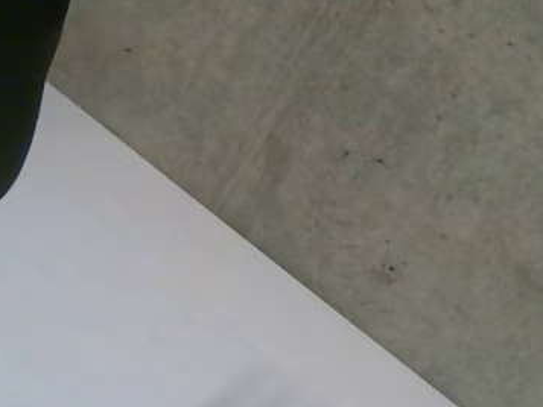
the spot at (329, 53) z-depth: 65 centimetres
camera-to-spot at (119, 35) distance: 76 centimetres
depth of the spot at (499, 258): 60 centimetres
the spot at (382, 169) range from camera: 64 centimetres
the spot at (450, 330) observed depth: 63 centimetres
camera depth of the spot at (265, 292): 62 centimetres
